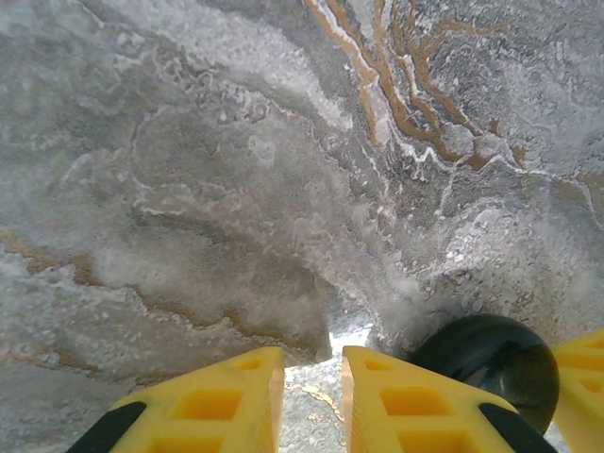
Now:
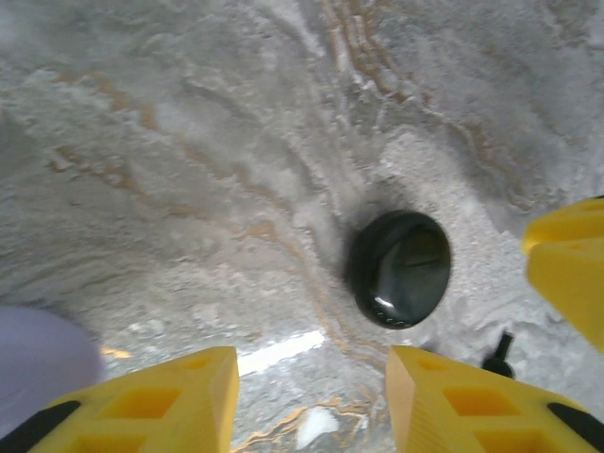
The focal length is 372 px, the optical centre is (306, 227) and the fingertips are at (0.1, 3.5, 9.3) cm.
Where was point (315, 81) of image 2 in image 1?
[341, 167]
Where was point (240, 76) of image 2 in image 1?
[220, 186]
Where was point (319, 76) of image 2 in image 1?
[347, 159]
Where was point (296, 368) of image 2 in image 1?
out of view
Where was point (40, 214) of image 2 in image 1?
out of view
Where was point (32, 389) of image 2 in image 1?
out of view
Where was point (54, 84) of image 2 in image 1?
out of view
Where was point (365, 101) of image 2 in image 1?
[422, 179]
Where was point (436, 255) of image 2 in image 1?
[541, 397]
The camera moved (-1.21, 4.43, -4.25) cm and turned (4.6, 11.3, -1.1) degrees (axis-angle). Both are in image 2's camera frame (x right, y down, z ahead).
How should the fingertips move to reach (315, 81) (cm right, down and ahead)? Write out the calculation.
In image 1: (341, 167)
Lens distortion: small
Corrected for the turn = (341, 167) rotated by (-4.6, -11.3, 1.1) degrees = (268, 197)
Shift in y = 197 − 81 = 116 px
Pixels from centre = 197 − 227 = -30 px
Depth = (focal length × move down − pixels from centre × move ahead) ÷ shift = (372 × 4.43 − (-30) × (-4.25)) ÷ 116 = (1647.96 − 127.5) ÷ 116 = 1520.46 ÷ 116 = 13.1 cm
Right of the camera = (x − centre x) × depth ÷ focal length = (315 − 306) × 13.1 ÷ 372 = 0.3 cm
Down from the camera = (y − centre y) × depth ÷ focal length = (81 − 227) × 13.1 ÷ 372 = -5.1 cm
From the fingertips = (right, down, depth) − fingertips = (0.3, -5.1, 13.1) − (0.1, 3.5, 9.3) = (0.2, -8.6, 3.8) cm
Between the fingers? no
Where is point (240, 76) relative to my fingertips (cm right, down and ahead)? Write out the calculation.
In image 1: (220, 186)
Lens distortion: small
Corrected for the turn = (220, 186) rotated by (-4.6, -11.3, 1.1) degrees = (139, 212)
Shift in y = 212 − 76 = 136 px
Pixels from centre = 212 − 227 = -15 px
Depth = (focal length × move down − pixels from centre × move ahead) ÷ shift = (372 × 4.43 − (-15) × (-4.25)) ÷ 136 = (1647.96 − 63.75) ÷ 136 = 1584.21 ÷ 136 = 11.6 cm
Right of the camera = (x − centre x) × depth ÷ focal length = (240 − 306) × 11.6 ÷ 372 = -2.1 cm
Down from the camera = (y − centre y) × depth ÷ focal length = (76 − 227) × 11.6 ÷ 372 = -4.7 cm
From the fingertips = (right, down, depth) − fingertips = (-2.1, -4.7, 11.6) − (0.1, 3.5, 9.3) = (-2.2, -8.2, 2.3) cm
Between the fingers? no
